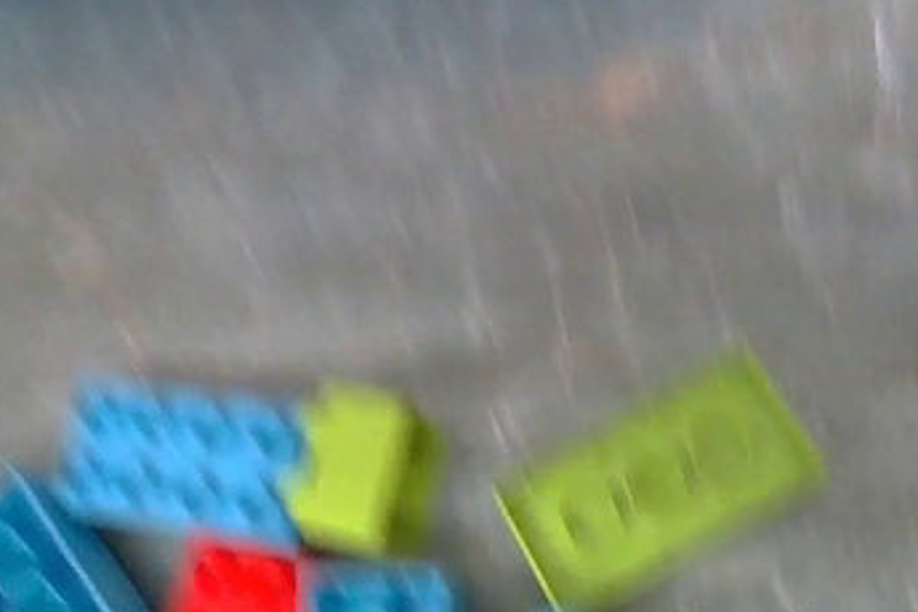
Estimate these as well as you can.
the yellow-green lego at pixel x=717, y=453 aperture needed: 1.3 in.
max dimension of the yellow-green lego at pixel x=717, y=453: 2.5 in.
